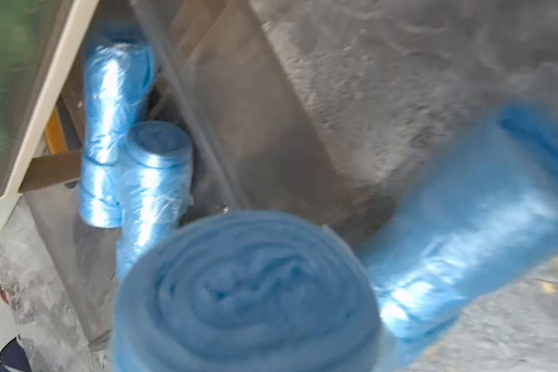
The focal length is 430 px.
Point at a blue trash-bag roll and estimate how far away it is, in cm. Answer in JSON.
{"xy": [156, 154], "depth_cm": 21.9}
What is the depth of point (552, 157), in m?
0.111
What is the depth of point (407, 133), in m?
0.164
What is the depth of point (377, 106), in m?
0.170
